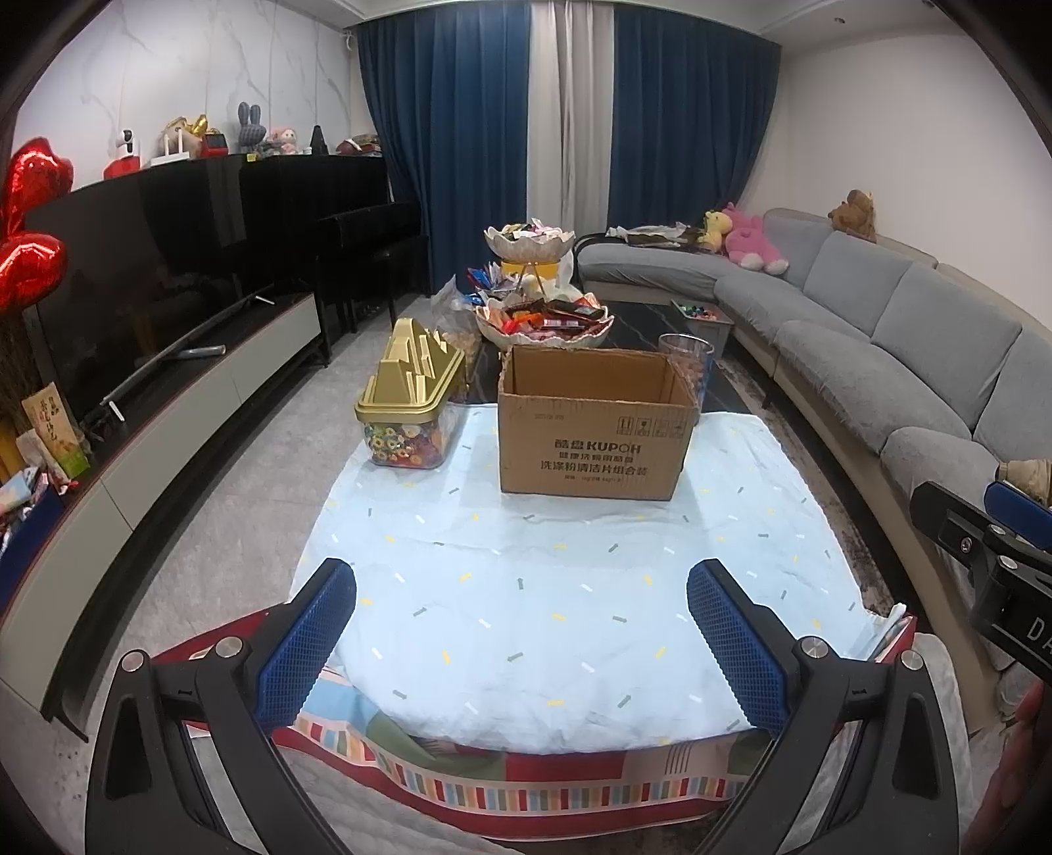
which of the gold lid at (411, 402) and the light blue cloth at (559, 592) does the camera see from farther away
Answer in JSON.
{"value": "gold lid"}
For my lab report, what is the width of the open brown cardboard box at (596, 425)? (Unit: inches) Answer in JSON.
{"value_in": 9.2}
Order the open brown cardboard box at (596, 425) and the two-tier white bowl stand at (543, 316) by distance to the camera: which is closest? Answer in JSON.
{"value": "open brown cardboard box"}
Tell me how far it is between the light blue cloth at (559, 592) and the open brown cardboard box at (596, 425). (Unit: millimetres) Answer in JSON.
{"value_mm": 191}
